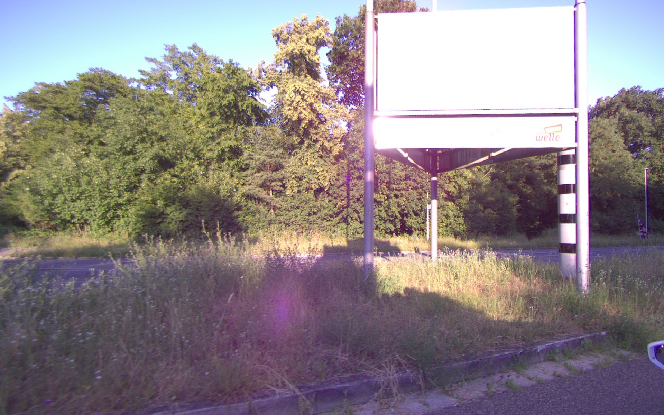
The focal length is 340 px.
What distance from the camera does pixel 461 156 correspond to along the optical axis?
7.38 meters

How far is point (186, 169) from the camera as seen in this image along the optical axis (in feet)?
87.7

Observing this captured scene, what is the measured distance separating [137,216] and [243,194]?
370 inches

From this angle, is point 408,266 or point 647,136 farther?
point 647,136

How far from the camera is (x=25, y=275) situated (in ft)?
17.8

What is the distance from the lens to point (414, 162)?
7.27 metres

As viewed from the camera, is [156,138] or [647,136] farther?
[647,136]

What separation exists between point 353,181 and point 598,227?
109ft

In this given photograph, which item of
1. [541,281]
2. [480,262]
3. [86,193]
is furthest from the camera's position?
[86,193]

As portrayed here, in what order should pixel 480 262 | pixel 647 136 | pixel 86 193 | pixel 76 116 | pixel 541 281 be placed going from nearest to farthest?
pixel 541 281 < pixel 480 262 < pixel 86 193 < pixel 76 116 < pixel 647 136

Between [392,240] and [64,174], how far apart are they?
21.8 meters

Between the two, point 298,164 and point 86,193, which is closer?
point 86,193

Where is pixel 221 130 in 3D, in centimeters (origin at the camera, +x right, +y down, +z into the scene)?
(-1078, -726, 3254)

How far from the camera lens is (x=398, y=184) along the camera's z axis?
26.9m

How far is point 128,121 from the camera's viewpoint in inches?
950

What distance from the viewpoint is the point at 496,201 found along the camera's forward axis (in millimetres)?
32982

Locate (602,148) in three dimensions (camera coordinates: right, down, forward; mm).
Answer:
(32974, -7249, 41872)

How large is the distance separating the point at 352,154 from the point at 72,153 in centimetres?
2022

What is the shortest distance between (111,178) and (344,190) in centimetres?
1633

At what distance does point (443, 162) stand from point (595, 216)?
142 ft

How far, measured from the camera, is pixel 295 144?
34329 mm

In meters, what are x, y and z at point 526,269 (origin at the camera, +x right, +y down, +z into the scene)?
(4.23, 1.27, 7.53)

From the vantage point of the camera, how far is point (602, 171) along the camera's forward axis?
40827 millimetres
